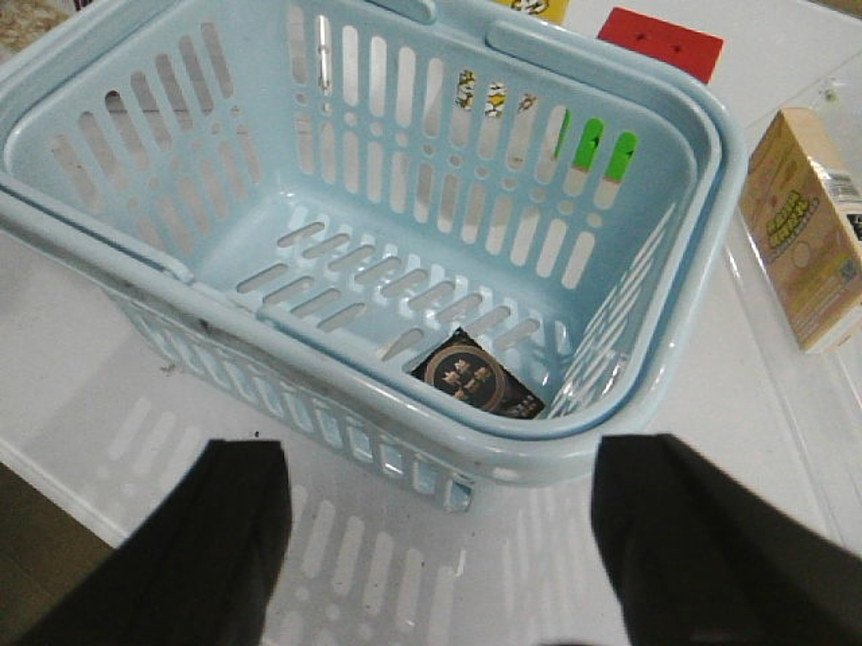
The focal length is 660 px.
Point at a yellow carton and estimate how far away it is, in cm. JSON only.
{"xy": [800, 205], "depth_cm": 45.4}
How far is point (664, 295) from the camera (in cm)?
25.5
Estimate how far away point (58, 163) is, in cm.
31.5
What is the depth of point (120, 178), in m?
0.368
